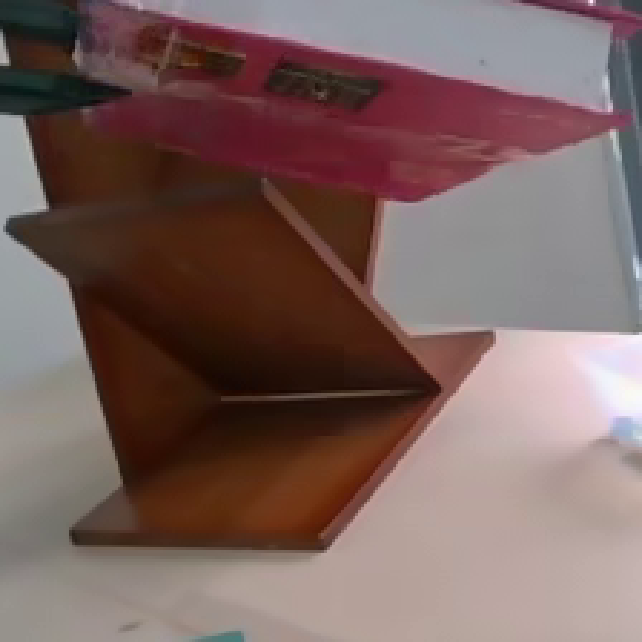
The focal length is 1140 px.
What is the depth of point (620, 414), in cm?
53.5
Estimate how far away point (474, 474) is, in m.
0.554
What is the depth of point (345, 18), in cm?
34.2
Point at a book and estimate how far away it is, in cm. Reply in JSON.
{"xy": [342, 53], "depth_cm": 34.2}
